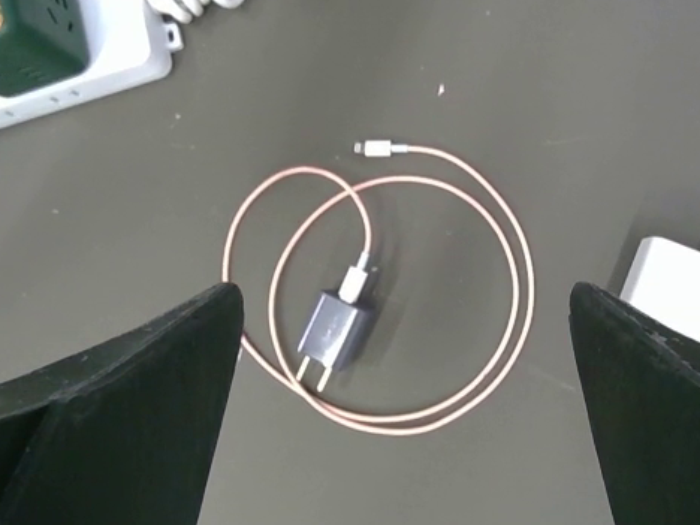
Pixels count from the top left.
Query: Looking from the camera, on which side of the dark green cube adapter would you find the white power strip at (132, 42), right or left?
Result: Right.
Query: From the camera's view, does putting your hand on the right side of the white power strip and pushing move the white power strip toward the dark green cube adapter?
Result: Yes.
